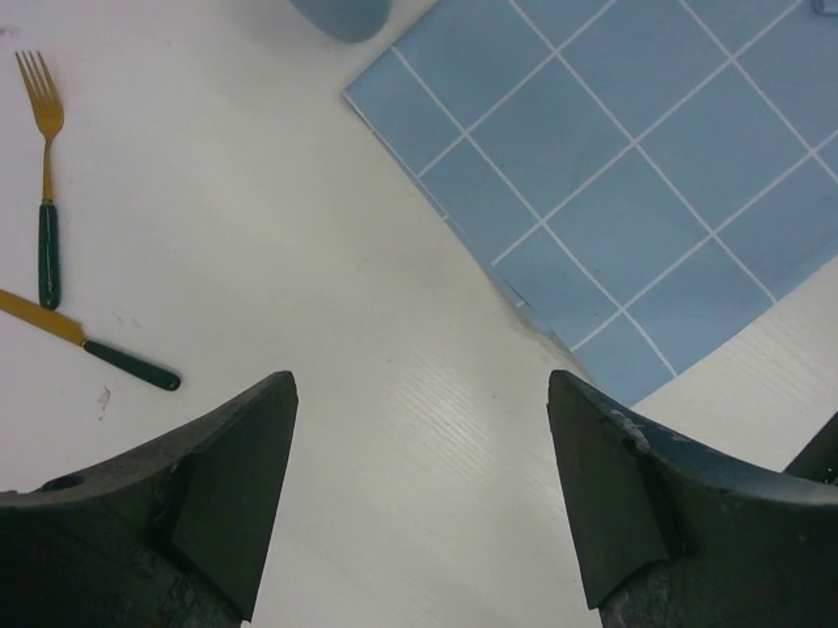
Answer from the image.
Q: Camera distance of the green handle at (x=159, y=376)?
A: 15.5 inches.
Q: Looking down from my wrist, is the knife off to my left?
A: Yes.
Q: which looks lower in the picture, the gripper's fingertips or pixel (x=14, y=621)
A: Pixel (x=14, y=621).
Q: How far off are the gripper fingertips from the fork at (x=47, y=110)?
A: 16.5 inches.
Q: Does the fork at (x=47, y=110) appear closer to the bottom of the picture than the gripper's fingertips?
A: No.
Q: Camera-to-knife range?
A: 15.9 inches.
